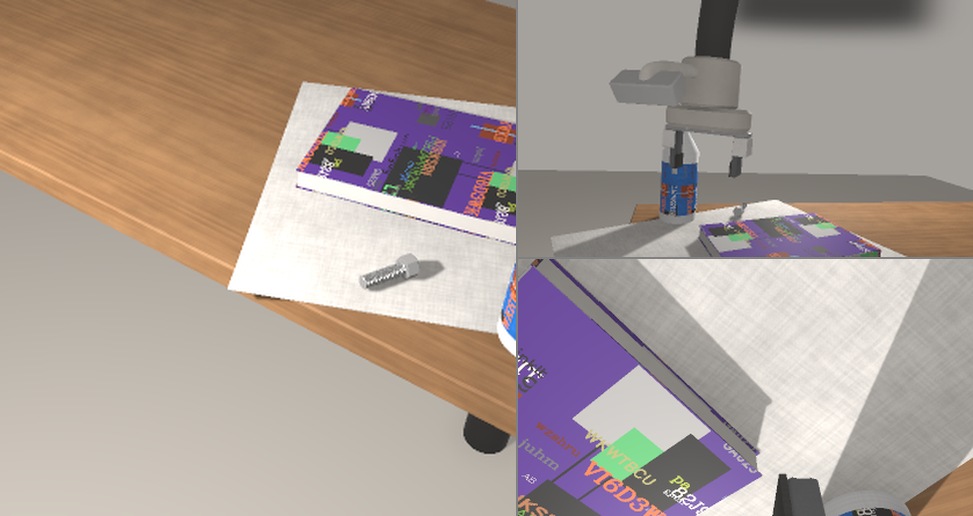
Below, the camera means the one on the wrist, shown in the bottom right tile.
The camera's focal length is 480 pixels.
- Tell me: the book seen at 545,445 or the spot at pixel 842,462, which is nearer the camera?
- The book seen at 545,445 is in front.
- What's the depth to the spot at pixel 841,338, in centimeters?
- The camera is 25.5 centimeters from the spot at pixel 841,338.
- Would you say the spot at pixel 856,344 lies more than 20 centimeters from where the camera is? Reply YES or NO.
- YES
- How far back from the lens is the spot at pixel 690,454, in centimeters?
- About 26.6 centimeters from the camera.
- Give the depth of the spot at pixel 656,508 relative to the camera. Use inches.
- Its depth is about 11.3 inches.
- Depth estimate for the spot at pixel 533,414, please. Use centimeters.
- 24.6 centimeters.
